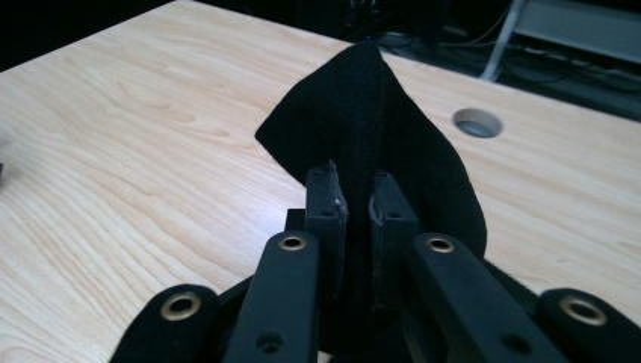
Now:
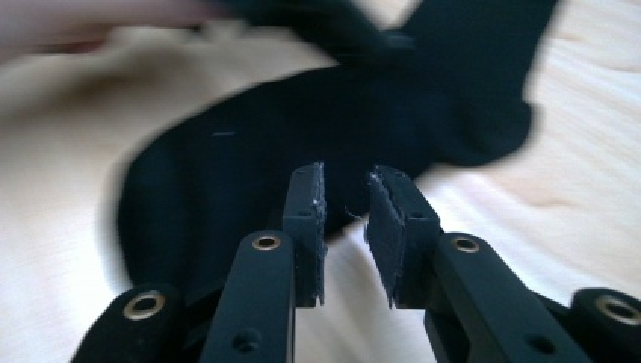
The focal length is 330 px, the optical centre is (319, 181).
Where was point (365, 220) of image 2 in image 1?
hidden
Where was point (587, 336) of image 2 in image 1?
on the gripper
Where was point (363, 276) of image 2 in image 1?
hidden
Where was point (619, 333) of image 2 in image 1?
on the gripper
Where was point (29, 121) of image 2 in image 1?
out of view
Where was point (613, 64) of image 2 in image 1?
hidden
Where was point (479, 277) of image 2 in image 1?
on the gripper
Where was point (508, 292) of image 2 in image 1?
on the gripper
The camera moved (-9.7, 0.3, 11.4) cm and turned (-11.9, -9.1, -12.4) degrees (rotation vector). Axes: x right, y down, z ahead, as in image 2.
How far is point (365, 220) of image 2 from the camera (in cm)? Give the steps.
In image 1: hidden, so can't triangulate
Estimated depth ≈ 11.0 cm
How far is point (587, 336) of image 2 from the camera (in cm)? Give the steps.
In image 1: it moves with the camera, so can't triangulate
Estimated depth ≈ 5.4 cm
